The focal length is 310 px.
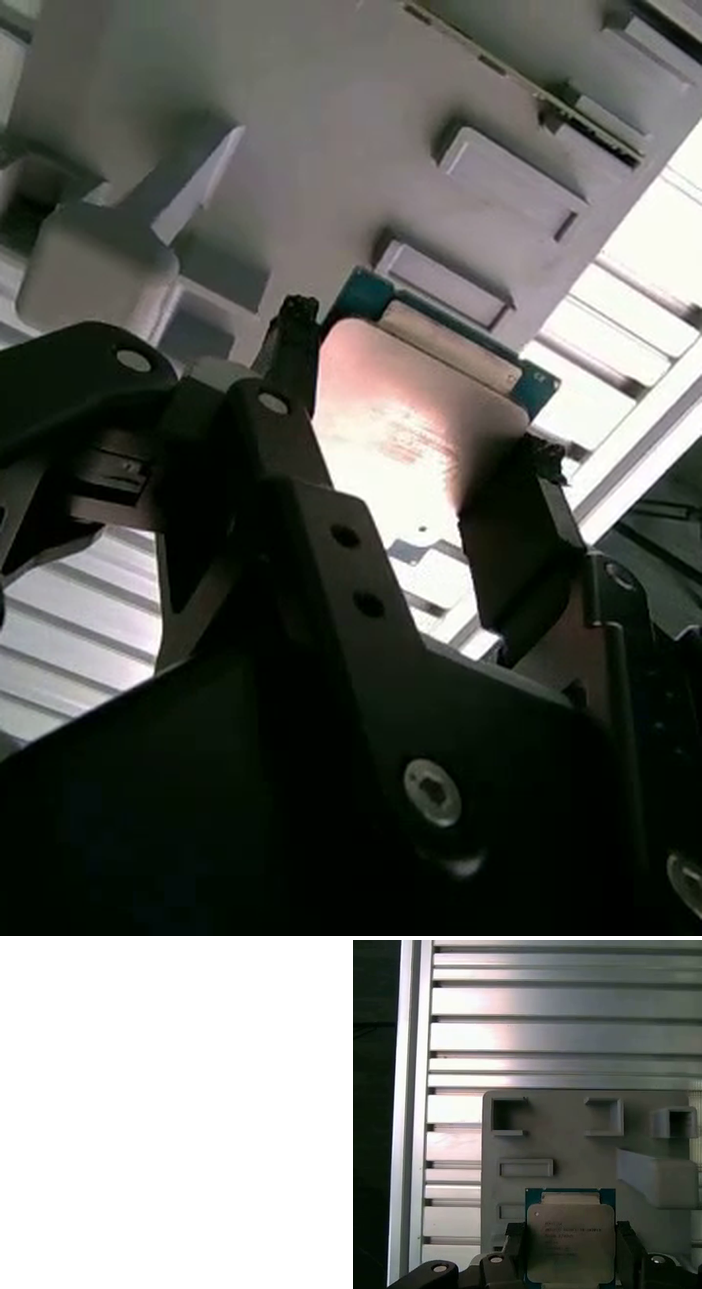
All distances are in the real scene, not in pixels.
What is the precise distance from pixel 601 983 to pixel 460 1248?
12.80 inches

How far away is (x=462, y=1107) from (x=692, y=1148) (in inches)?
9.87

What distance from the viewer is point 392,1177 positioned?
0.347 meters

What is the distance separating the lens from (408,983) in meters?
0.357

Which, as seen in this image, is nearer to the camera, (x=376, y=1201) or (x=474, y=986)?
(x=474, y=986)

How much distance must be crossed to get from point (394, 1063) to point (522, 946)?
41.07 inches

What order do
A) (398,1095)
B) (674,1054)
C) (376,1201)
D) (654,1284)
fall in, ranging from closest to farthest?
(654,1284)
(674,1054)
(398,1095)
(376,1201)

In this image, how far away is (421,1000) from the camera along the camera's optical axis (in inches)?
13.98

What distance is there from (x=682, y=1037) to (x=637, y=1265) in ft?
0.944

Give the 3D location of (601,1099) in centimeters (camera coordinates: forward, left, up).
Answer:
(29.2, -7.0, 1.4)

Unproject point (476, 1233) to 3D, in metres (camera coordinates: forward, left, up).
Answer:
(0.336, 0.054, -0.126)

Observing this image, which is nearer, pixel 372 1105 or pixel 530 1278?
pixel 530 1278

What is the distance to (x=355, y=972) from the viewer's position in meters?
1.304

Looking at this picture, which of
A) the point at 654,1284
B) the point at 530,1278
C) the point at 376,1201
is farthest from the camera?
the point at 376,1201

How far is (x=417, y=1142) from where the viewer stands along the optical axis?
0.347m

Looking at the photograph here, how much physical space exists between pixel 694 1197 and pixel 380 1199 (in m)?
1.268

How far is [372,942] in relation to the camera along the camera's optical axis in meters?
1.306

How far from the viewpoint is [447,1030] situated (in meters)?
0.351

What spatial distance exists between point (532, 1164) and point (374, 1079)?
1.134m

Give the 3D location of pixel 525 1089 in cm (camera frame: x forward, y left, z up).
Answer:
(33.6, 0.2, 2.6)

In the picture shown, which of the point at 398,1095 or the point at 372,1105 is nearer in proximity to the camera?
the point at 398,1095

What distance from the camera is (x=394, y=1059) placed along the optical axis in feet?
4.130

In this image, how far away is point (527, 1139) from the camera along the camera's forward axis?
0.330m
